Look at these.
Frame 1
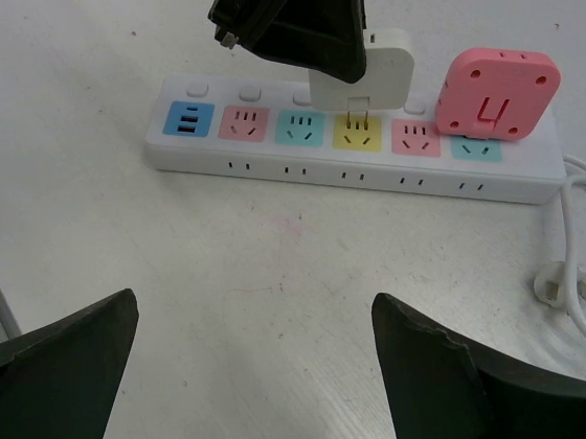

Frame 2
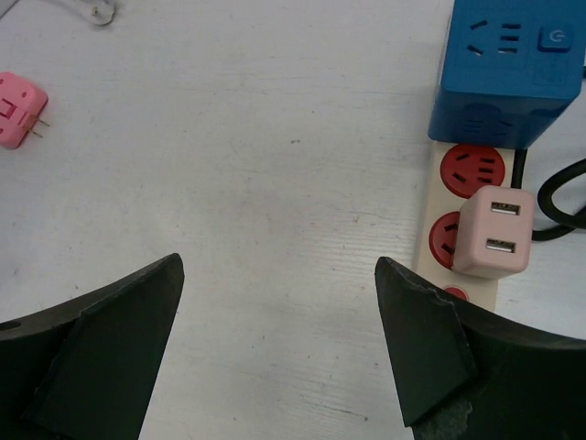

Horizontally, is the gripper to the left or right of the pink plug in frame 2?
Right.
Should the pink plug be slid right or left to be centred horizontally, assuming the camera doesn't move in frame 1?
Left.
